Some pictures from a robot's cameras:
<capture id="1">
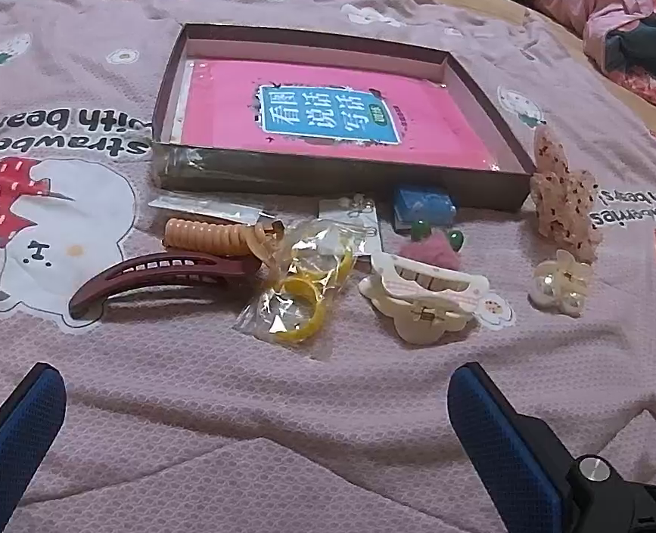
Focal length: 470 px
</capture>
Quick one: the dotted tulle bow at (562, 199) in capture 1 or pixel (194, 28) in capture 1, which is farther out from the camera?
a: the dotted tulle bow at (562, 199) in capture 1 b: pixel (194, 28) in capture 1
b

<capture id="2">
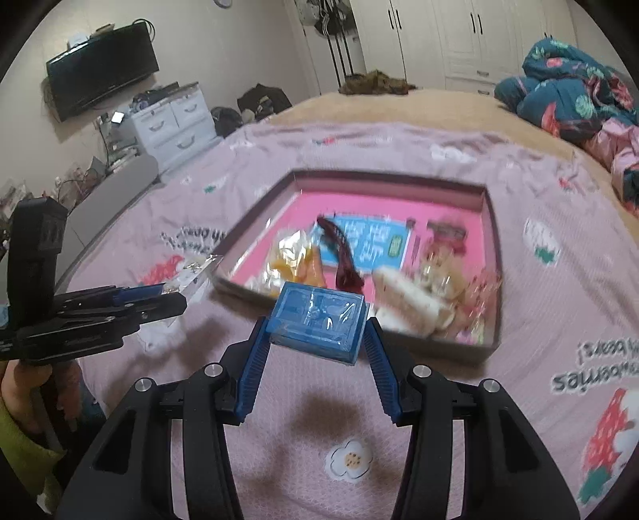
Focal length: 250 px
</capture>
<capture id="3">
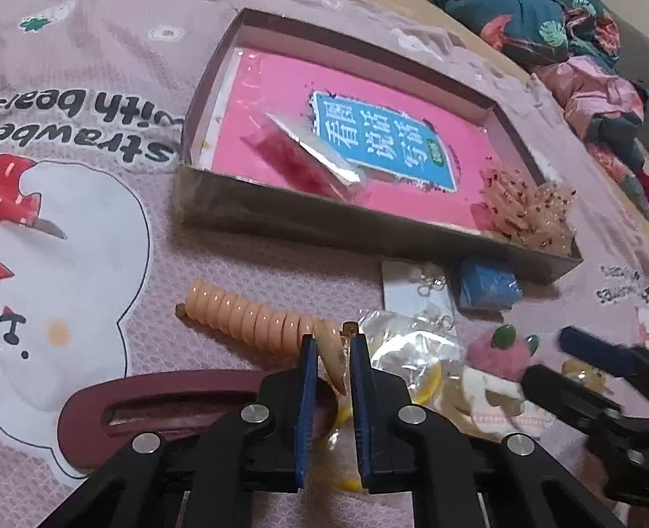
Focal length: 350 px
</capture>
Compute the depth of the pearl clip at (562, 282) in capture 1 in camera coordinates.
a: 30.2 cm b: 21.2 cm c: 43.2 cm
a

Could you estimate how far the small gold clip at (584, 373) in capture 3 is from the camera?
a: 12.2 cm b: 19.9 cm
b

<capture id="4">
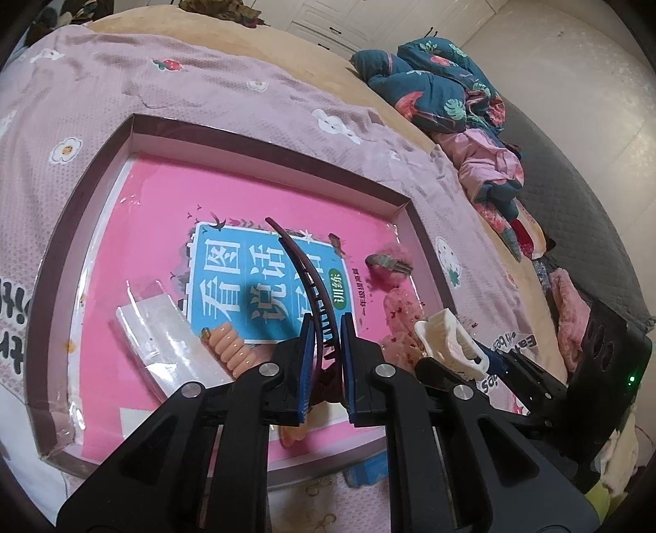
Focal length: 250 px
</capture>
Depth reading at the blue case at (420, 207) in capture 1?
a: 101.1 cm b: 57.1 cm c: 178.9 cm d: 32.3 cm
d

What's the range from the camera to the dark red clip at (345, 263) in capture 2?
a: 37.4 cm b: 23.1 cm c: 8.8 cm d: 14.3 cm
b

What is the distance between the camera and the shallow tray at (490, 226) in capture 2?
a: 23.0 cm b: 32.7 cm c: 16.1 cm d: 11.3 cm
a

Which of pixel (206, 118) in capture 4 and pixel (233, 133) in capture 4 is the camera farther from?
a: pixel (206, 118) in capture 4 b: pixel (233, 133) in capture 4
a

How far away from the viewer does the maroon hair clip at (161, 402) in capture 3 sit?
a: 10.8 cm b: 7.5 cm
a

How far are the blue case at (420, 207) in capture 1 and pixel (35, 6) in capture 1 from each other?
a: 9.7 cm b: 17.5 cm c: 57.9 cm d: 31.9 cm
c

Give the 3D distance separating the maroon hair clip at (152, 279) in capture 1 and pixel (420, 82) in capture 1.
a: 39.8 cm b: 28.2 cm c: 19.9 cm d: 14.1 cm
a

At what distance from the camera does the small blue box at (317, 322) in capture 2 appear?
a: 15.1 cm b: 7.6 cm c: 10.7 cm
c

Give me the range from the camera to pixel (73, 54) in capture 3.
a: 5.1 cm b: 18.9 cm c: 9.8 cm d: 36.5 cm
b

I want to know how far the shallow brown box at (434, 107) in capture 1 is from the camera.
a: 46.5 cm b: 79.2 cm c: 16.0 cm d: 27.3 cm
a

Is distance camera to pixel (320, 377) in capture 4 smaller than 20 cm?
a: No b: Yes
b

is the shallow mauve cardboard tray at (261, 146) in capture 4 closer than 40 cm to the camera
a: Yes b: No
a

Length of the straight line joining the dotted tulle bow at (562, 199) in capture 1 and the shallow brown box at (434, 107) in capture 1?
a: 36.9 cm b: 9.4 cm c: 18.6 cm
c

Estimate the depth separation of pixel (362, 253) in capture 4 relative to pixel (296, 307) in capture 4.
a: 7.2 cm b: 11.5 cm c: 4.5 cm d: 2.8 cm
a

